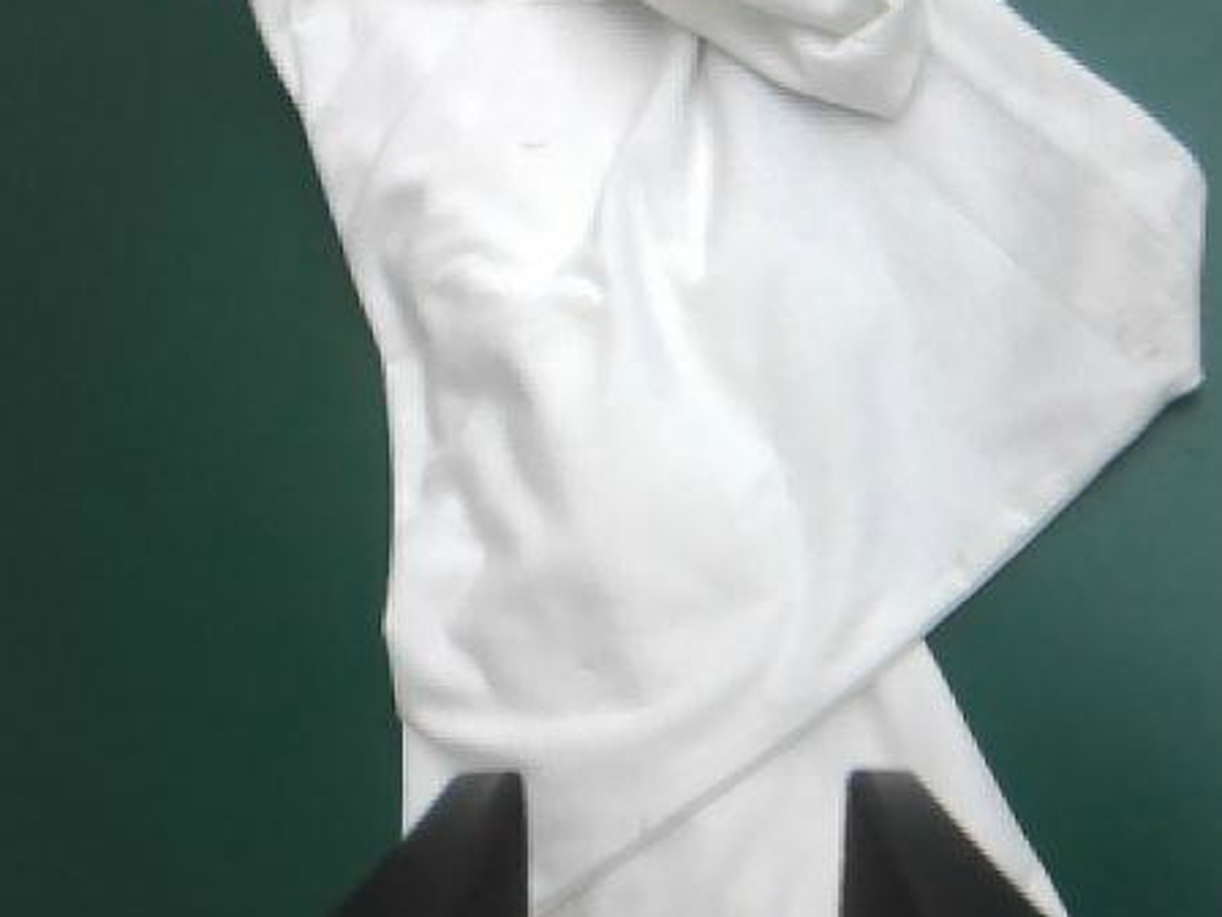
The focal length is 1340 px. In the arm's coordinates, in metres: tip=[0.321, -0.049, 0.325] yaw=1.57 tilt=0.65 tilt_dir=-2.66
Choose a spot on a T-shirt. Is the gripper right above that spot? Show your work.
T-shirt: pixel (692, 390)
Spot straight below the gripper: (1007, 809)
Error right in the picture ≈ -0.081 m
Error up in the picture ≈ 0.122 m
Picture right, in the arm's axes = (cos(yaw), sin(yaw)) = (cos(1.57), sin(1.57)) = (0.001, 1.000)
Picture up, in the arm's axes = (-sin(yaw), cos(yaw)) = (-1.000, 0.001)
Move = error right · picture right + error up · picture up = -0.081 · (0.001, 1.000) + 0.122 · (-1.000, 0.001) = (-0.122, -0.081) m
New position = tip + move = (0.321, -0.049) + (-0.122, -0.081) = (0.199, -0.130) m
Length of the move = √((-0.122)² + (-0.081)²) = 0.146 m
Lined up (within 0.02 m)? 0.146 ≥ 0.02, so no
